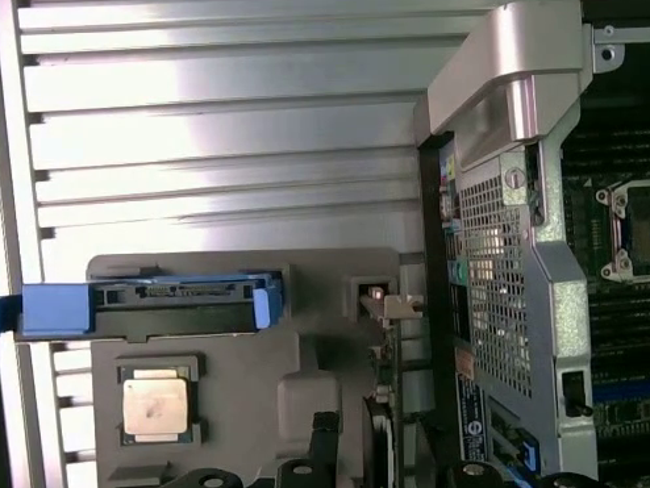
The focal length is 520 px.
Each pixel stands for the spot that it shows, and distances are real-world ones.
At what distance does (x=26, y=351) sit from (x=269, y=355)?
6.68 inches

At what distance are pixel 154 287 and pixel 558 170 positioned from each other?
0.186m

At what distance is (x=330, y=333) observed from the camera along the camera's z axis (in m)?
0.373

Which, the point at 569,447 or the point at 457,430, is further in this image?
the point at 457,430

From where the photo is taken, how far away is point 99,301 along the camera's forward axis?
0.724 feet

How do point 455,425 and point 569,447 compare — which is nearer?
point 569,447

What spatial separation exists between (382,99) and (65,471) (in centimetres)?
35.2

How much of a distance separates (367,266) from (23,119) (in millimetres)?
263

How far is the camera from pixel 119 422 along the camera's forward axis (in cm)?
36.0

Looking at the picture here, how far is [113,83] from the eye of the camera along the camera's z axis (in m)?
0.379

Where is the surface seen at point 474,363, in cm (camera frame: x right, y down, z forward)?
(9.6, 7.7, 32.3)

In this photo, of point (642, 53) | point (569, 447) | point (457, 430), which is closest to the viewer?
point (569, 447)

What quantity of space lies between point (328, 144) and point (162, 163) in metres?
0.119

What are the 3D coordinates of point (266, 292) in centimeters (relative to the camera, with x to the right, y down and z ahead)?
(-2.4, 2.0, 21.3)

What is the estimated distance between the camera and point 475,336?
1.045 ft

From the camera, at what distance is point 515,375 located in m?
0.262

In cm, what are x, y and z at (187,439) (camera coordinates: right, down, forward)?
(-9.4, 13.5, 35.3)

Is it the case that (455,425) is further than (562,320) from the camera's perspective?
Yes

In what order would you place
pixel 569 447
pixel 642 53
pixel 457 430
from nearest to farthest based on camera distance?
pixel 569 447 → pixel 642 53 → pixel 457 430

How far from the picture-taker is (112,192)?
37.7cm

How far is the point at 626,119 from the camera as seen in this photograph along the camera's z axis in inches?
14.54

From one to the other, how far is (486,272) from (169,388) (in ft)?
0.728

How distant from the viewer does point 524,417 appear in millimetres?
250
